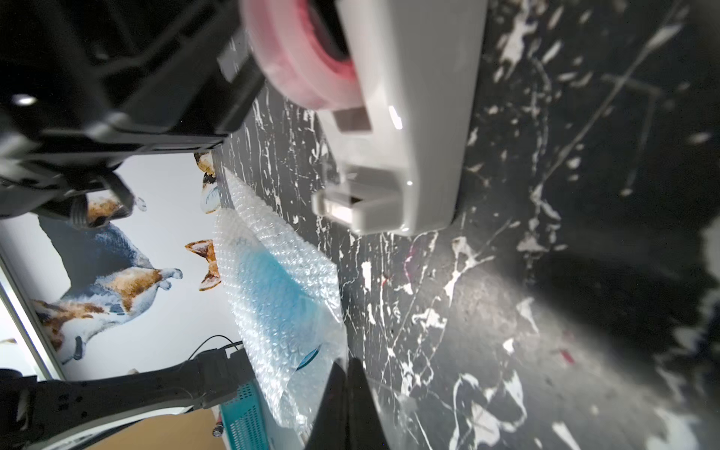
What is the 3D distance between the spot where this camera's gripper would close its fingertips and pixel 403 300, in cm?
5.9

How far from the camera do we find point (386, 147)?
84mm

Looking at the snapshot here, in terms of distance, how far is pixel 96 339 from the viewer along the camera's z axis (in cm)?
62.7

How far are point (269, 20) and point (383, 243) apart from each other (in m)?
0.109

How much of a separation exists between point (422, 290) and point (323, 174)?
0.349 feet

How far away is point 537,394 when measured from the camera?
93 millimetres

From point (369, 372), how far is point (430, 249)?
0.121 meters

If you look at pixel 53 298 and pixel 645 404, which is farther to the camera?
pixel 53 298

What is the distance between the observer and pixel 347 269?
0.622 ft

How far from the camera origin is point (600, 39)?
63 millimetres

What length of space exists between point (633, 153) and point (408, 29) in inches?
2.56

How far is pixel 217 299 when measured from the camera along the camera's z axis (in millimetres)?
768

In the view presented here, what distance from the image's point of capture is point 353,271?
184mm

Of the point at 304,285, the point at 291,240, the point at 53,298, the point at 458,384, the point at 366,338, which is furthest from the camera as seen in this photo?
the point at 53,298

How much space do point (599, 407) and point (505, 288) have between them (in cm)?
4.0

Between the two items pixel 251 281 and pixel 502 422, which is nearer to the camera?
pixel 502 422

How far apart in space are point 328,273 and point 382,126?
0.126 m

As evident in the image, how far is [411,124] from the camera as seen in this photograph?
79mm

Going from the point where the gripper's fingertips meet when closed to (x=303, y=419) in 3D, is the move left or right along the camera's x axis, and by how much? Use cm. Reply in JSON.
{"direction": "left", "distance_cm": 3.5}

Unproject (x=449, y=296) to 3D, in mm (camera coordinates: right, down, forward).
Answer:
(46, 29, 117)

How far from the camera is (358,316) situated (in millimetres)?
190

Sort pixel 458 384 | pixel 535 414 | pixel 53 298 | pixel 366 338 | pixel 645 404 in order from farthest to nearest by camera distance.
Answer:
pixel 53 298, pixel 366 338, pixel 458 384, pixel 535 414, pixel 645 404

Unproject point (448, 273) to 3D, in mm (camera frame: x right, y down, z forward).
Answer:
(45, 19, 115)

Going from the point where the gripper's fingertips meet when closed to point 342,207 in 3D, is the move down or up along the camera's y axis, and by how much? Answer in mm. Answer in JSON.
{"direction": "up", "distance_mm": 58}

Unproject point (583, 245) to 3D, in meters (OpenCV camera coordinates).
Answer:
(0.068, 0.005, 0.074)

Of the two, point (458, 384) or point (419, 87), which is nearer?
point (419, 87)

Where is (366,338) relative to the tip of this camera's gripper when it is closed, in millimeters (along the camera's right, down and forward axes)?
(12, 25, 92)
